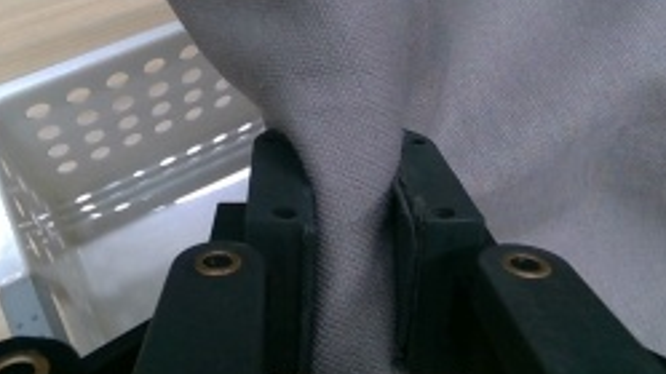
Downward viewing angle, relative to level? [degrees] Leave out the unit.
67
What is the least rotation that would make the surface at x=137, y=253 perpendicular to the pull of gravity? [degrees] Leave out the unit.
1
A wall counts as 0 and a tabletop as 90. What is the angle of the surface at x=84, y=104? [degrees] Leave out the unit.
5
